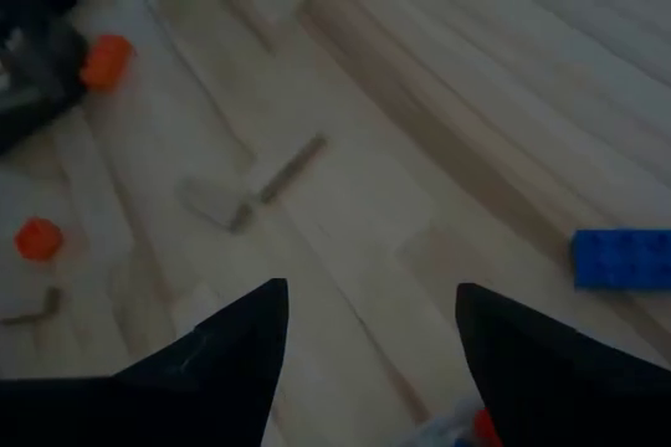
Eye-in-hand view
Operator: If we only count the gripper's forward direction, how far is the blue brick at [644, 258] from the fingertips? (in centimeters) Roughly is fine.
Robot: 10 centimeters
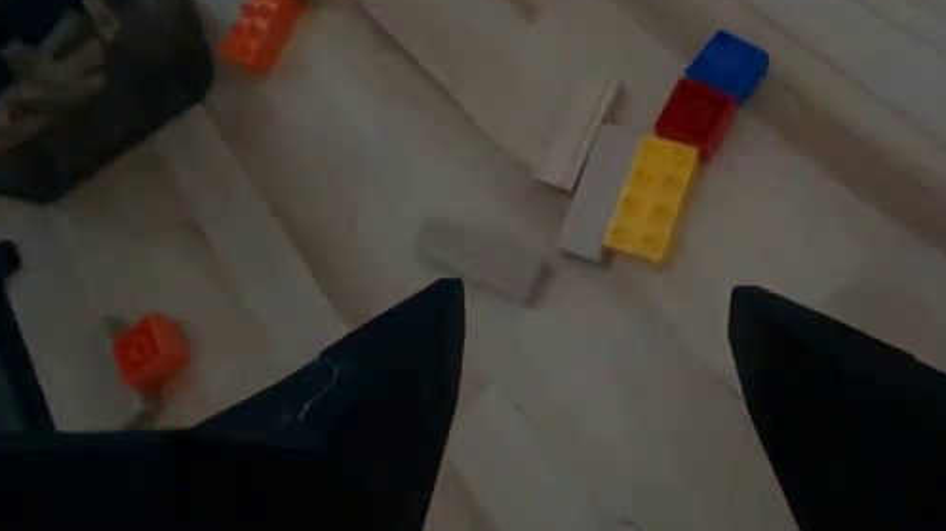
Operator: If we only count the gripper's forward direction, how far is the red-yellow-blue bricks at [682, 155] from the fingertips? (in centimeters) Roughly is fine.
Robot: 21 centimeters
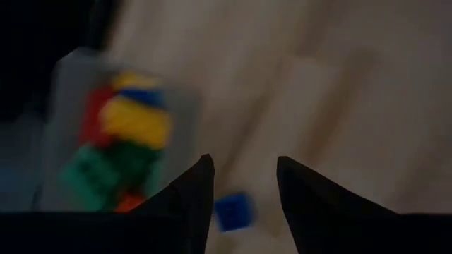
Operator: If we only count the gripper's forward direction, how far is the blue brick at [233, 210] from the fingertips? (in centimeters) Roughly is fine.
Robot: 9 centimeters
